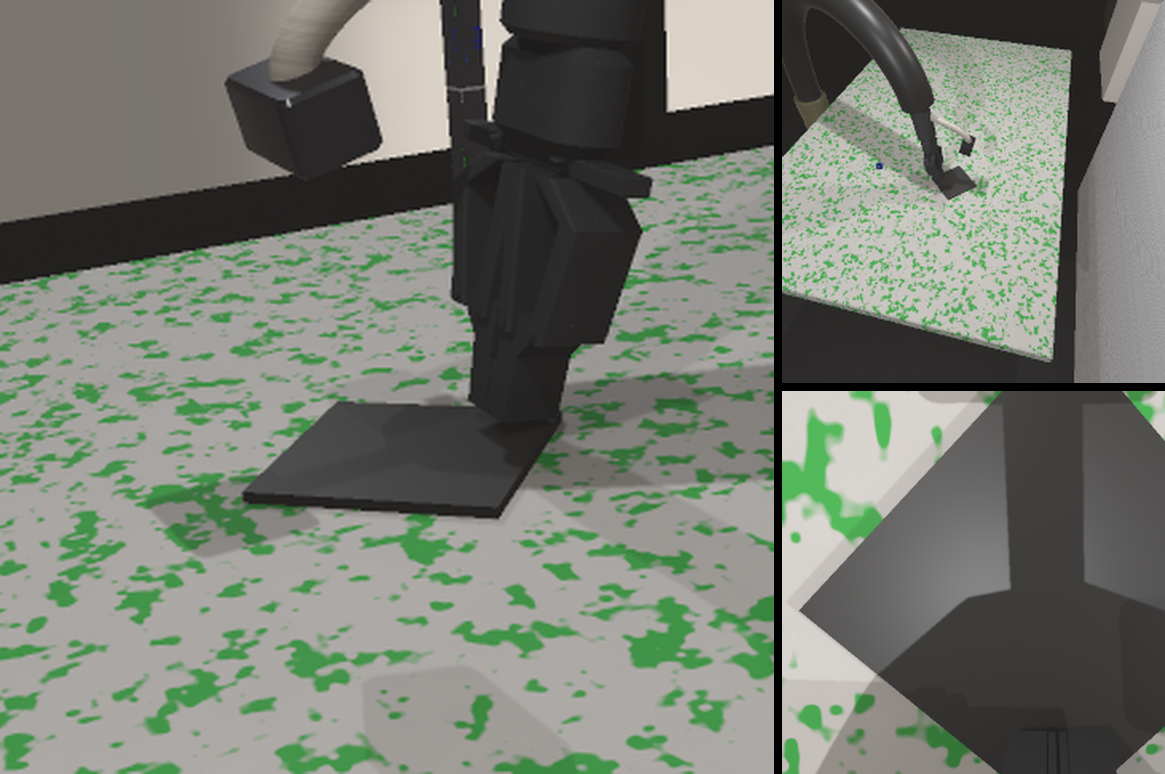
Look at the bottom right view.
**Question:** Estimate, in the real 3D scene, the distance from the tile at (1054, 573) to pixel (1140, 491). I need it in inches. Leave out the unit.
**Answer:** 1.0

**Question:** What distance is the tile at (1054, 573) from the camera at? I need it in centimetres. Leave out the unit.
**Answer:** 9.9

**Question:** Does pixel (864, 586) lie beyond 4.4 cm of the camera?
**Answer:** Yes.

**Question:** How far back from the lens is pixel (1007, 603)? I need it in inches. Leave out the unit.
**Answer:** 4.0

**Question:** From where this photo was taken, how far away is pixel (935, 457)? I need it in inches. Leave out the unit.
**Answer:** 3.9

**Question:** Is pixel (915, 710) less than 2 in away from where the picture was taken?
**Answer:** No.

